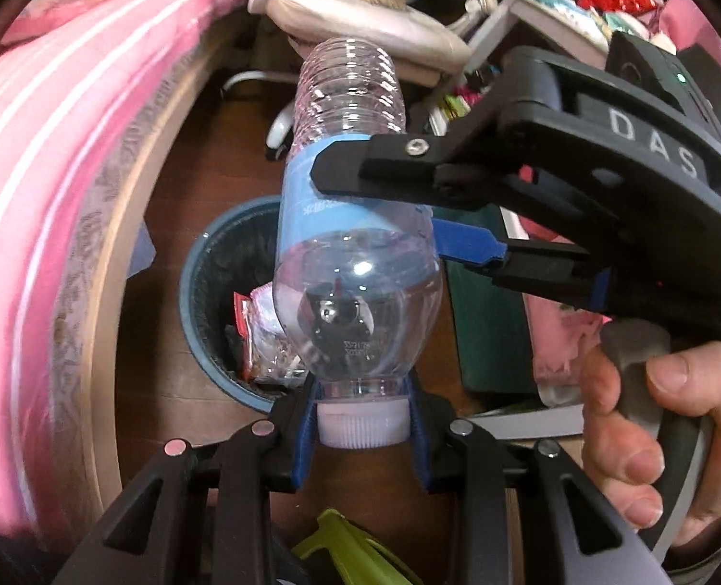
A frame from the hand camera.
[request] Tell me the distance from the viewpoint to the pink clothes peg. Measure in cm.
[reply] no pink clothes peg in view
[request] What's the z-distance of the white cap from the camera? Measure in cm.
[reply] 7.8
